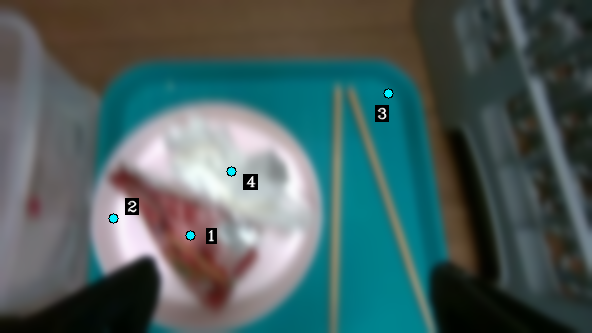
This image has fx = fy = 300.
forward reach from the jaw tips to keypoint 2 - 13.4 centimetres
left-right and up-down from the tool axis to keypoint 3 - right by 9.7 centimetres, up by 0.3 centimetres
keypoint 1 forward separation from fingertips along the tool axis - 12.7 centimetres
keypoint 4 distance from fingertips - 19.3 centimetres
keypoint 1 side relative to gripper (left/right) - left
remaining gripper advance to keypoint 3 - 24.8 centimetres
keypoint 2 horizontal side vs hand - left
